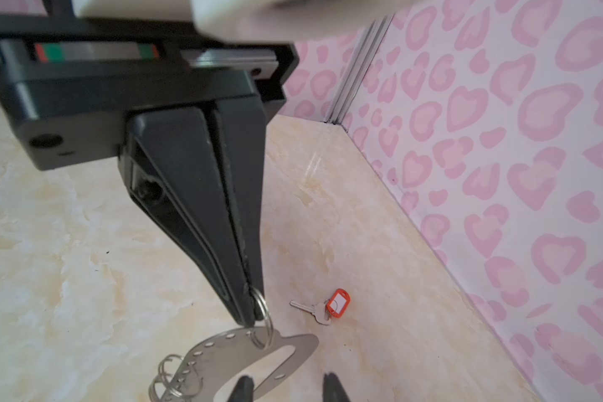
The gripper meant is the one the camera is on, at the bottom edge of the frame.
side offset from the fingertips to the orange-tagged key:
Right 6.8 cm.
